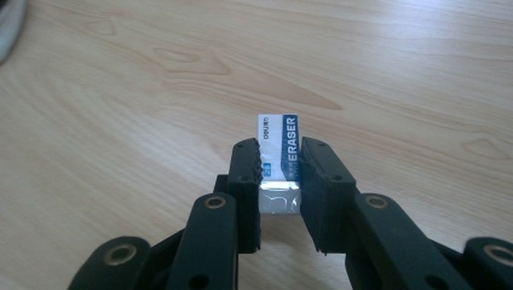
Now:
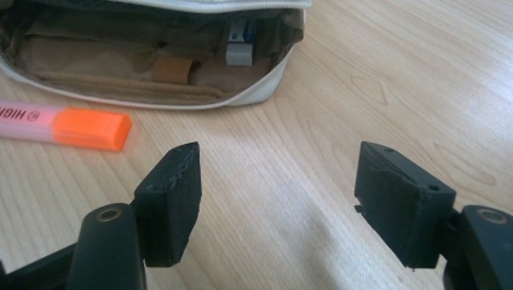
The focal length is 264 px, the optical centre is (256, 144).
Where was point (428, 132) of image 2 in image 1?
[150, 42]
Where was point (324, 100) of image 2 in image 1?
[59, 50]
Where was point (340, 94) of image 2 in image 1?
[74, 40]
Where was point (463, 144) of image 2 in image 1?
[178, 40]
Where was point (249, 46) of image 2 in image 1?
out of view
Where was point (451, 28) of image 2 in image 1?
out of view
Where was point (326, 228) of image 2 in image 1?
[56, 146]
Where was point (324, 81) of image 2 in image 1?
[60, 35]
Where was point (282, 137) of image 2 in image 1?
[18, 91]
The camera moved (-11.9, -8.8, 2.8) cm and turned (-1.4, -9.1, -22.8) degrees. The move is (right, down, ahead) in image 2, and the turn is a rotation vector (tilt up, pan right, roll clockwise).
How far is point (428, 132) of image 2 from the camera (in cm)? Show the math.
In image 1: (150, 42)
Lens distortion: small
With the camera's turn undone = (150, 42) rotated by (1.4, 9.1, 22.8) degrees = (241, 14)
Parallax in x = 241 − 428 = -187 px
Pixels from centre = 241 − 256 = -15 px
Depth = (focal length × move right − pixels from centre × move ahead) ÷ parallax = (264 × (-11.9) − (-15) × 2.8) ÷ (-187) = (-3141.6 − (-42)) ÷ (-187) = -3099.6 ÷ (-187) = 16.6 cm
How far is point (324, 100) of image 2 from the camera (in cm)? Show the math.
In image 1: (59, 50)
Lens distortion: small
With the camera's turn undone = (59, 50) rotated by (1.4, 9.1, 22.8) degrees = (162, -5)
Parallax in x = 162 − 324 = -162 px
Pixels from centre = 162 − 256 = -94 px
Depth = (focal length × move right − pixels from centre × move ahead) ÷ parallax = (264 × (-11.9) − (-94) × 2.8) ÷ (-162) = (-3141.6 − (-263.2)) ÷ (-162) = -2878.4 ÷ (-162) = 17.8 cm
